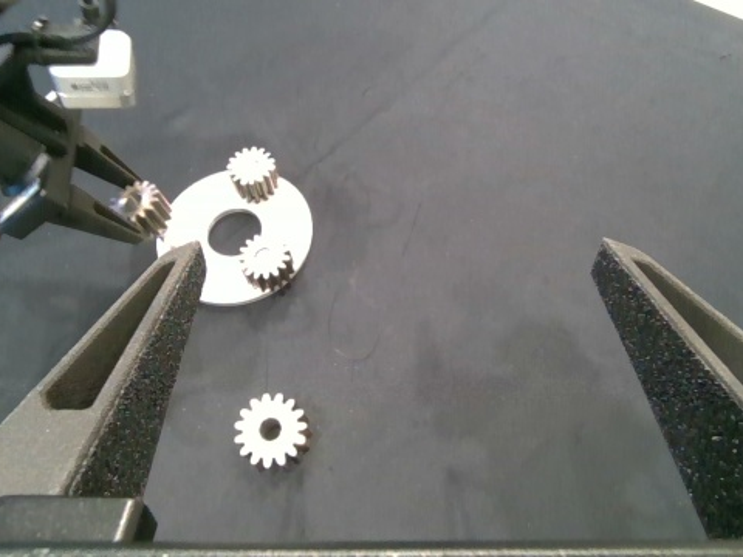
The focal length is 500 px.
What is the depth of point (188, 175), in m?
0.49
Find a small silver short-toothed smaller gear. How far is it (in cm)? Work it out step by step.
Pixel: (251, 169)
Endpoints: (243, 151), (266, 198)
Apparent size = √((266 - 243)² + (198 - 151)²) = 52 px
Actual size ≈ 4.7 cm
Distance from the camera = focal length × actual size / apparent size = 500 × 4.7 / 52 = 45.2 cm
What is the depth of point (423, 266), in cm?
43.1
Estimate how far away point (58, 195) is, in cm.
30.0
